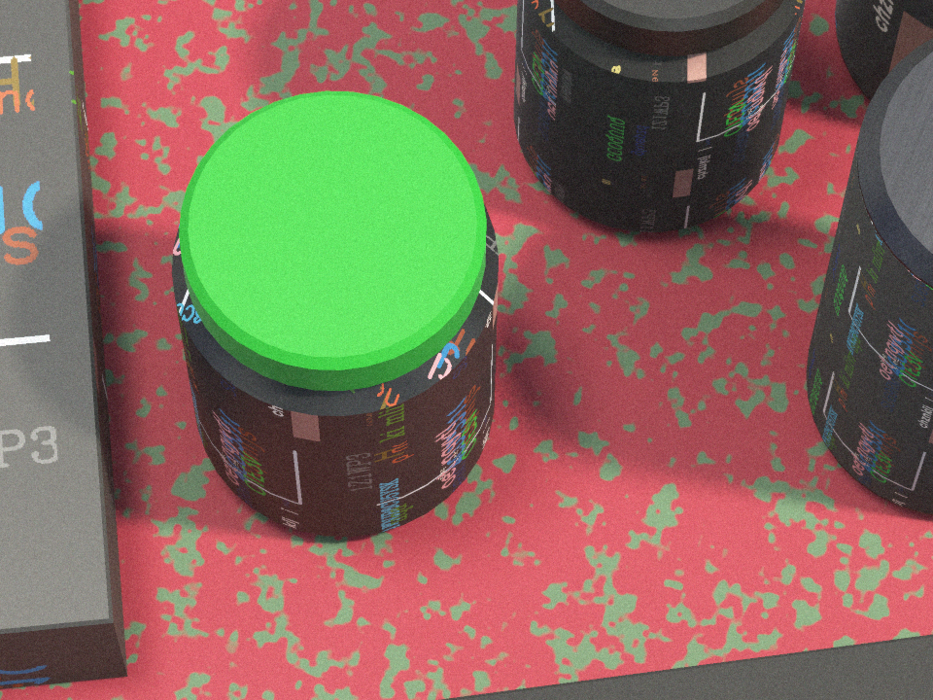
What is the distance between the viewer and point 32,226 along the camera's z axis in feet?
2.647

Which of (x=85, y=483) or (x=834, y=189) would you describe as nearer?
(x=85, y=483)

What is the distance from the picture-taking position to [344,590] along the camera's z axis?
81.5cm

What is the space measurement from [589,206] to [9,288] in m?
0.136

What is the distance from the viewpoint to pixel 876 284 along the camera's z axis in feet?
2.416

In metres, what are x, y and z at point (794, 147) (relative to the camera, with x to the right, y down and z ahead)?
(0.078, -0.048, 0.858)

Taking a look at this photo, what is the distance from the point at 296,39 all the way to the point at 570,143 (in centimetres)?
8.8

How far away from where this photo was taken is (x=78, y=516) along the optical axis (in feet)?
2.559

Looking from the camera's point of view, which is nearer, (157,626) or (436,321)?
(436,321)

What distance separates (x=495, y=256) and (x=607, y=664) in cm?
10.5

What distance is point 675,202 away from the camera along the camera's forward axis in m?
0.829

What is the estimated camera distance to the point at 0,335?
79.6 centimetres

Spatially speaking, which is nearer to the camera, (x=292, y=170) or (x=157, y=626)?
(x=292, y=170)

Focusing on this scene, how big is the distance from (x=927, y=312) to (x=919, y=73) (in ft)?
0.158

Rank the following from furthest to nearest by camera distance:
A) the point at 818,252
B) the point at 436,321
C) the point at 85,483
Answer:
the point at 818,252 → the point at 85,483 → the point at 436,321

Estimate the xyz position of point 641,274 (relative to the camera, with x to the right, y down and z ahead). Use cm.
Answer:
(4.1, -1.8, 84.5)

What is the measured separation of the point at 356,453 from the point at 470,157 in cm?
11.5

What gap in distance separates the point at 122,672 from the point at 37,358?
0.072m

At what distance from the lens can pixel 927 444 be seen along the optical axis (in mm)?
782

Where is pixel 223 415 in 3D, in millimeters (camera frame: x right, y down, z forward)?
(-52, 14, 773)

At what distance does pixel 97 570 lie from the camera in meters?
0.775

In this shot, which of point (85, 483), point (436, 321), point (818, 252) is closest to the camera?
point (436, 321)

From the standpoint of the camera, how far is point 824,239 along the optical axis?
0.849 m
